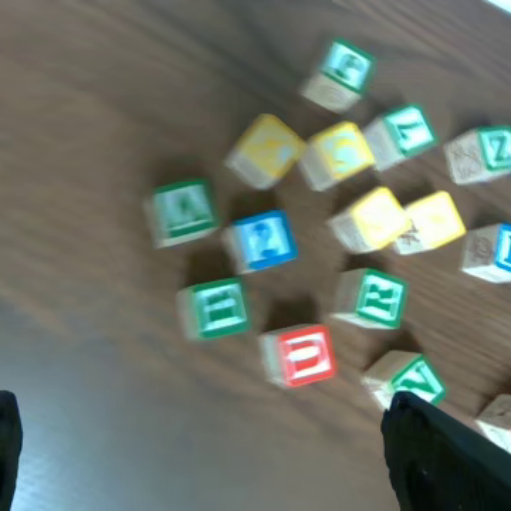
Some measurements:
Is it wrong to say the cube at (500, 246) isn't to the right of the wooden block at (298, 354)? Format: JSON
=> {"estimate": "yes"}
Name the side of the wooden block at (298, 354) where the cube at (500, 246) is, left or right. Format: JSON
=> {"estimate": "right"}
